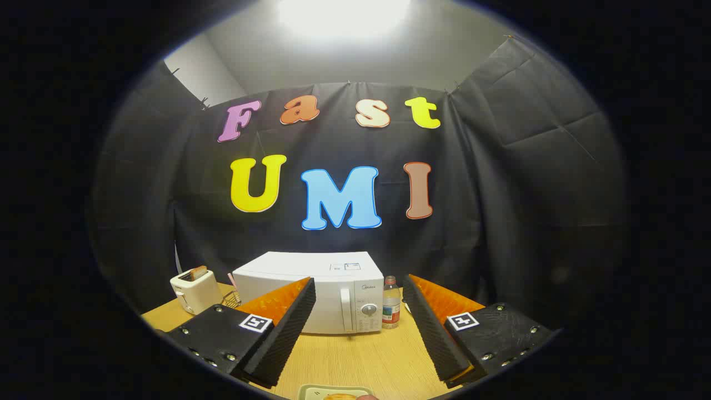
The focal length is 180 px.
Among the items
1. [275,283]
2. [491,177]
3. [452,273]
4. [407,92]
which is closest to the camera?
[275,283]

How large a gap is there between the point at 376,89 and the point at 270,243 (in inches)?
44.51

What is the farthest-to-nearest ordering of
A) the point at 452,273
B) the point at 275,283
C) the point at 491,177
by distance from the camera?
the point at 452,273, the point at 491,177, the point at 275,283

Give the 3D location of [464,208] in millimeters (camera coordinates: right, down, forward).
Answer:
(494, 7, 771)

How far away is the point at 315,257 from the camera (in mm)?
573

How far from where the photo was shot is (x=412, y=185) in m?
0.812

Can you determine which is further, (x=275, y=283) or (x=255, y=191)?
(x=255, y=191)

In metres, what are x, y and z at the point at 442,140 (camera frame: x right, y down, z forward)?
(0.439, -0.409, 0.848)

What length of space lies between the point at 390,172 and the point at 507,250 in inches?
26.38

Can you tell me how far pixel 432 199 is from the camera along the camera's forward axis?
2.674ft

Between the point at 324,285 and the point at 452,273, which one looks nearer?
the point at 324,285

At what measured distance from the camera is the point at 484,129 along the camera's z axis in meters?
0.672

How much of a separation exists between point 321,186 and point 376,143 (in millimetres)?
350

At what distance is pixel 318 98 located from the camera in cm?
83.4

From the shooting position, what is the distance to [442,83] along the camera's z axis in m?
0.974

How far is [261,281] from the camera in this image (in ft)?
1.193

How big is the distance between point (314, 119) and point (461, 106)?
0.864 metres

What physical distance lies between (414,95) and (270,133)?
0.884 m

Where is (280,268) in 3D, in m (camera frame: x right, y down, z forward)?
(-0.218, 0.190, 0.438)

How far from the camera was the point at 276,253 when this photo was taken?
610mm

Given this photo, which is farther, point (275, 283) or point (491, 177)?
point (491, 177)

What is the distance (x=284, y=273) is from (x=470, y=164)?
0.948 meters

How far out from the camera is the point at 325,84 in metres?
0.850
